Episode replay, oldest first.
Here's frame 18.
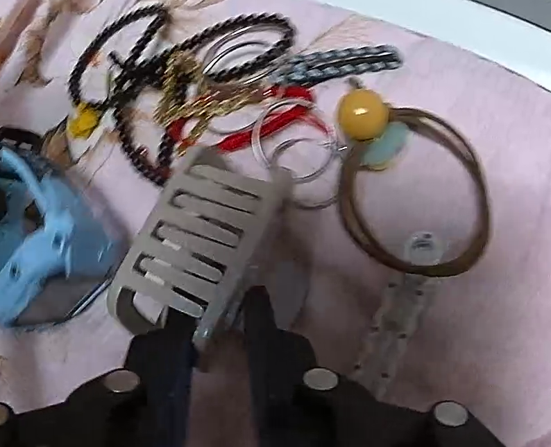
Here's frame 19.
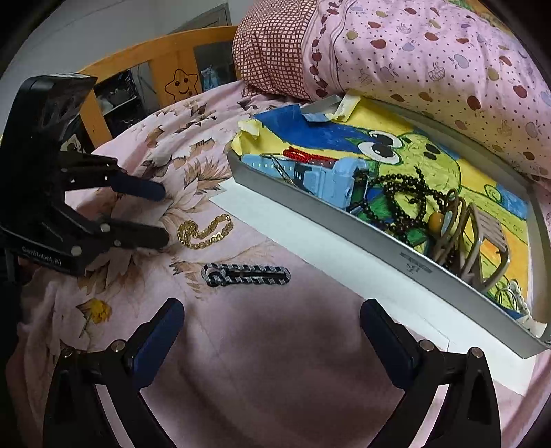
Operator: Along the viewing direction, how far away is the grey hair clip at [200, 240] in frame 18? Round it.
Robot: 11 centimeters
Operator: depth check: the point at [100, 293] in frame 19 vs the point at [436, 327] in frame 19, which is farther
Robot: The point at [100, 293] in frame 19
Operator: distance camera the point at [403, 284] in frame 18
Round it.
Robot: 13 centimeters
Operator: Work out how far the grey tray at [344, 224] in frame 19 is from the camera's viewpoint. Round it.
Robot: 13 centimeters
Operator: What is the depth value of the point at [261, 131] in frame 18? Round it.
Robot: 16 centimeters
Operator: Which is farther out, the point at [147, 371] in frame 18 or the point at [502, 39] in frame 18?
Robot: The point at [502, 39] in frame 18
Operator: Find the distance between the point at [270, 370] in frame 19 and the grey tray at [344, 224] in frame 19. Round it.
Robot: 10 centimeters
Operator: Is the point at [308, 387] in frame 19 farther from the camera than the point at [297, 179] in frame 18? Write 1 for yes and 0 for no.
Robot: 0
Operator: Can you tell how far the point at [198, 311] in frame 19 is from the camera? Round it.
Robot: 12 centimeters
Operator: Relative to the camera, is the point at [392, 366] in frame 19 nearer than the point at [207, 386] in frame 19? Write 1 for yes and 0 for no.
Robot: 1
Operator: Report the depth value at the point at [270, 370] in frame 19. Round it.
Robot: 10 centimeters
